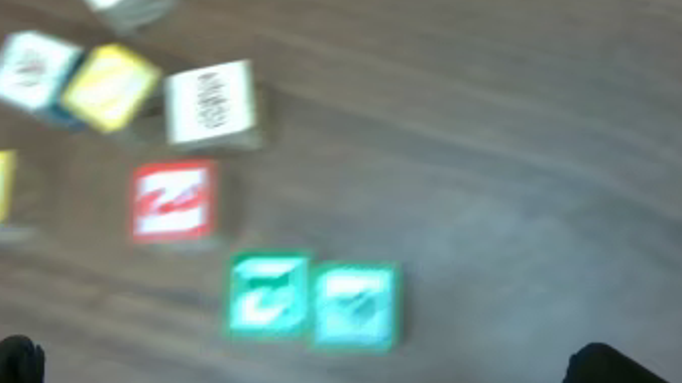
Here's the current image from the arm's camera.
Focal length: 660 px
Query: What would you say the width of the white cube at (212, 97) is? Measure in centimeters. No need to be exact.
Result: 4 cm
Query: What gripper opening do I need for the green-faced cube at (356, 289)? Measure in centimeters. No need to be exact.
Result: 3 cm
